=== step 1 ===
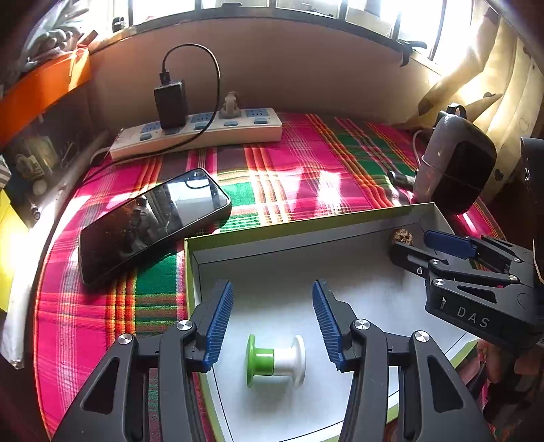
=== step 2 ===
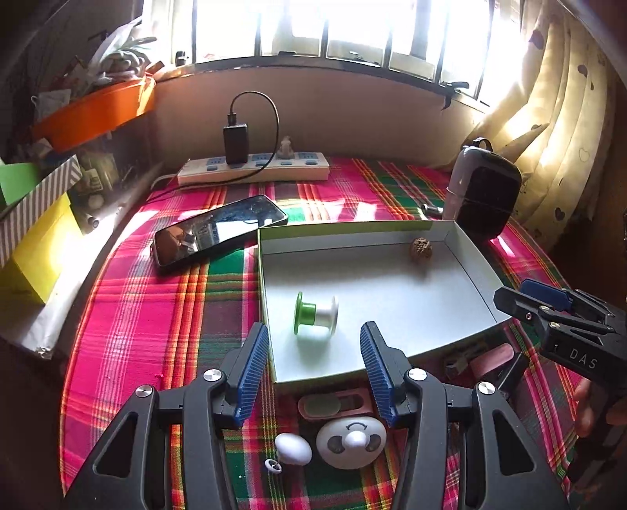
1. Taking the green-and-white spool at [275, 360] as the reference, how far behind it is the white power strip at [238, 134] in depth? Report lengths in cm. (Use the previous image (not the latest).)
About 15.8 cm further away.
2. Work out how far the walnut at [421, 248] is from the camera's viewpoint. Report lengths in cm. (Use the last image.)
About 24.2 cm.
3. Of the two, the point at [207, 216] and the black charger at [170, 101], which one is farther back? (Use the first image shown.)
The black charger at [170, 101] is farther.
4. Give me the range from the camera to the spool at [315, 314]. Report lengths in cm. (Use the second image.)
Somewhere near 17.5 cm.
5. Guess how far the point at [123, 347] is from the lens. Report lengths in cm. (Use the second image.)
Maybe 15.6 cm.
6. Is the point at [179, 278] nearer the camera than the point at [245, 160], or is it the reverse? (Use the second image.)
Looks like the point at [179, 278].
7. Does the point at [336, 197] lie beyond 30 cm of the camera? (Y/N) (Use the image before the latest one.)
N
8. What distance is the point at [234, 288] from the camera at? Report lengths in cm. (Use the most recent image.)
It's roughly 21.5 cm from the lens.
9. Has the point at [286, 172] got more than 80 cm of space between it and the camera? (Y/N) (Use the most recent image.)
N
